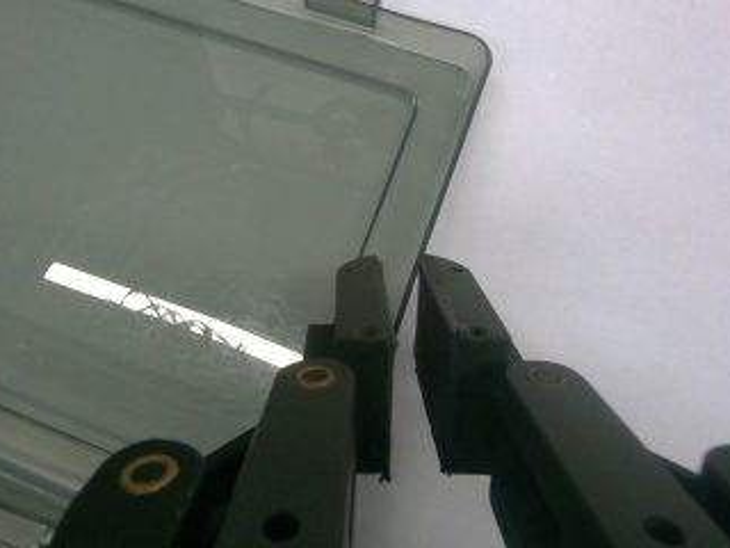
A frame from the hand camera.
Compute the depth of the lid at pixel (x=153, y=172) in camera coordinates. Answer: 13.4 cm
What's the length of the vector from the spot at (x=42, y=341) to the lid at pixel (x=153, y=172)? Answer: 5.3 cm
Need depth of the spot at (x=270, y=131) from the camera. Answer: 13.4 cm
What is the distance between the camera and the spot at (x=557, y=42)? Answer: 13.4 cm
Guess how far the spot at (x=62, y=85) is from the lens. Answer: 13.7 cm
